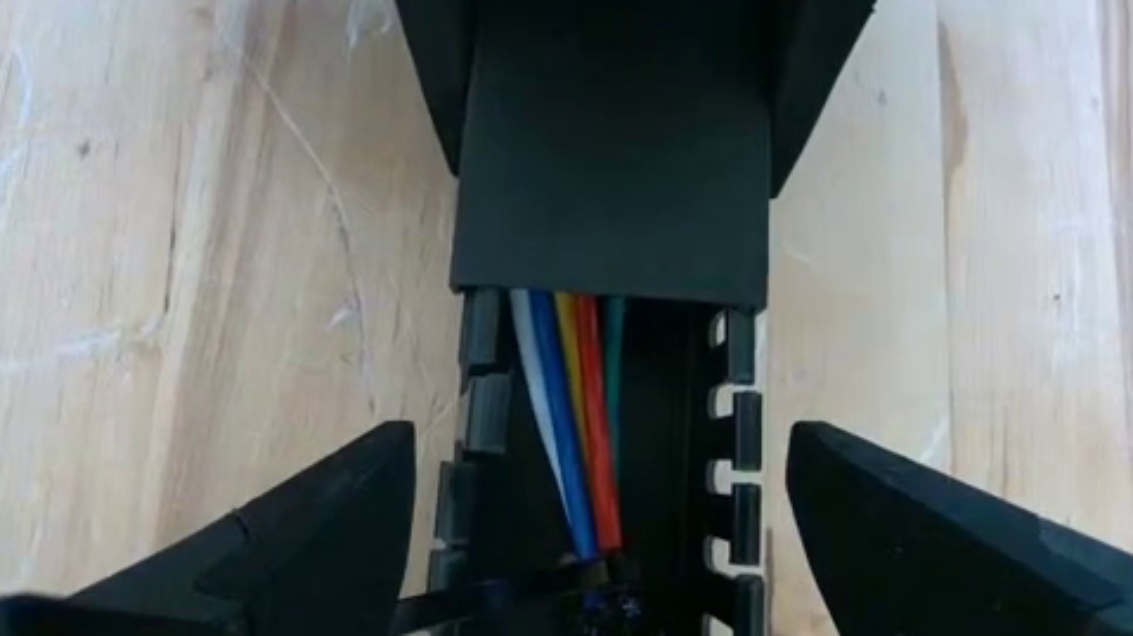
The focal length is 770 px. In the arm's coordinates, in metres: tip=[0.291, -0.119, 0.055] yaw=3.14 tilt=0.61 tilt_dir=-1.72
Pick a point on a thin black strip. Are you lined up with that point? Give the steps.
Thin black strip: pixel (464, 596)
Where the gripper would land, going straight down: (557, 476)
Error right in the image ≈ -0.016 m
Error up in the image ≈ -0.019 m
Image right, in the arm's axes = (cos(yaw), sin(yaw)) = (cos(3.14), sin(3.14)) = (-1.000, 0.002)
Image up, in the arm's axes = (-sin(yaw), cos(yaw)) = (-0.002, -1.000)
Move = error right × image right + error up × image up = -0.016 × (-1.000, 0.002) + (-0.019) × (-0.002, -1.000) = (0.016, 0.019) m
New position = tip + move = (0.291, -0.119) + (0.016, 0.019) = (0.307, -0.100) m
Length of the move = √(0.016² + 0.019²) = 0.025 m
Lined up (within 0.02 m)? 0.025 ≥ 0.02, so no
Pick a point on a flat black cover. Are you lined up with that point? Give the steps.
Flat black cover: pixel (616, 112)
Where the gripper would land, going straight down: (557, 476)
Error right in the image ≈ 0.007 m
Error up in the image ≈ 0.058 m
Image right, in the arm's axes = (cos(yaw), sin(yaw)) = (cos(3.14), sin(3.14)) = (-1.000, 0.002)
Image up, in the arm's axes = (-sin(yaw), cos(yaw)) = (-0.002, -1.000)
Move = error right × image right + error up × image up = 0.007 × (-1.000, 0.002) + 0.058 × (-0.002, -1.000) = (-0.007, -0.058) m
New position = tip + move = (0.291, -0.119) + (-0.007, -0.058) = (0.284, -0.177) m
Length of the move = √((-0.007)² + (-0.058)²) = 0.058 m
Lined up (within 0.02 m)? 0.058 ≥ 0.02, so no
